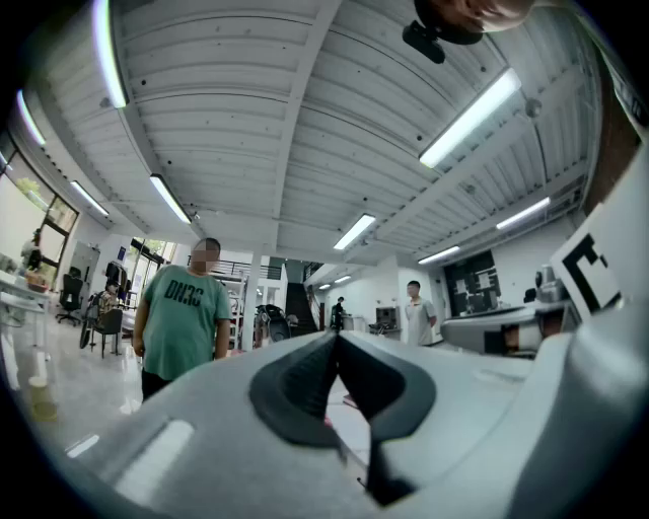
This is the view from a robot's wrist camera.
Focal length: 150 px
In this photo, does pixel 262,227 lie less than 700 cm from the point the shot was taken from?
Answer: yes
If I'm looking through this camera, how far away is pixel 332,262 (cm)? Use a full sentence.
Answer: The distance between the lens and pixel 332,262 is 429.9 cm.
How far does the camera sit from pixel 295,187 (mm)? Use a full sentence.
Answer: Relative to the camera, pixel 295,187 sits at a depth of 2037 mm.
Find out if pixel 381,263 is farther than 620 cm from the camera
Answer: no
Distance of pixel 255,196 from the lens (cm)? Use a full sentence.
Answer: The distance from the camera to pixel 255,196 is 216.3 cm.
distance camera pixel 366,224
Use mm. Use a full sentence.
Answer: Relative to the camera, pixel 366,224 sits at a depth of 2264 mm.
